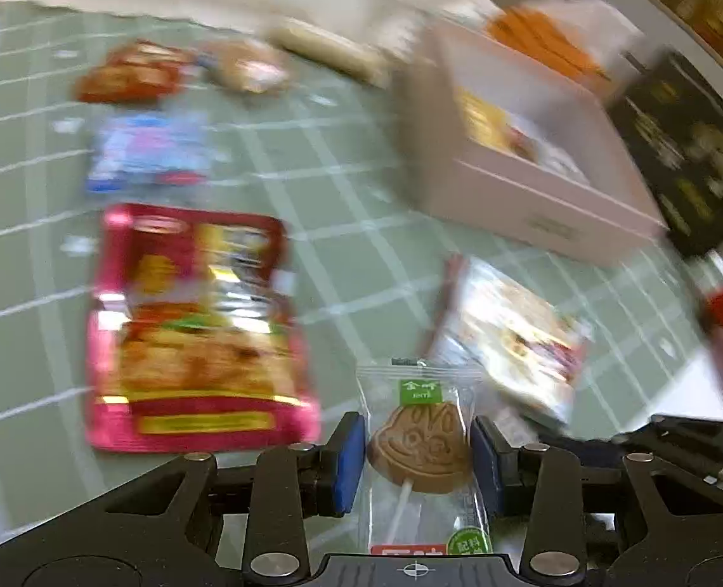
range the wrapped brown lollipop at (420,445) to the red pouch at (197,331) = 11 centimetres.
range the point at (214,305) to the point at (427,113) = 22 centimetres.
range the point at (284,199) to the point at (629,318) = 29 centimetres.
